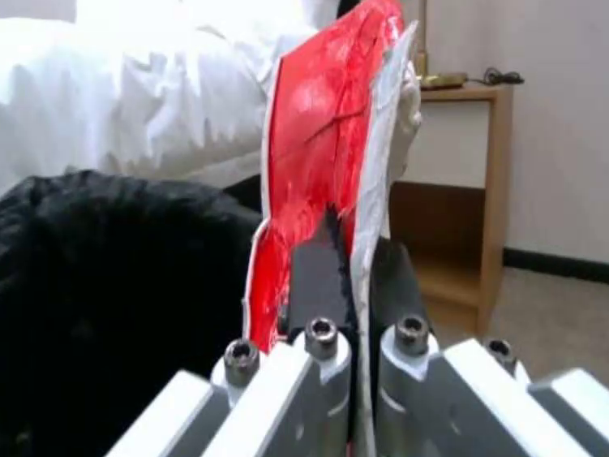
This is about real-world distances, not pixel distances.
What's the distance between point x=178, y=44 and point x=136, y=112? Answer in a sentence.
Taking depth into account, point x=178, y=44 and point x=136, y=112 are 177 millimetres apart.
From this vantage point, how far off is point x=572, y=7? Answer in a sentence.
The estimated depth of point x=572, y=7 from the camera is 1066 millimetres.
Find the depth of point x=466, y=8. Answer in a sentence.
The camera sees point x=466, y=8 at a depth of 1202 millimetres.
Tell me the distance between point x=492, y=284 and point x=525, y=112. Answer in a sentence.
Going straight from point x=492, y=284 to point x=525, y=112 covers 418 millimetres.
Tell me how far into the scene point x=492, y=284 sits, measured from the camera. Answer in a sentence.
Looking through the camera, point x=492, y=284 is about 1029 millimetres away.
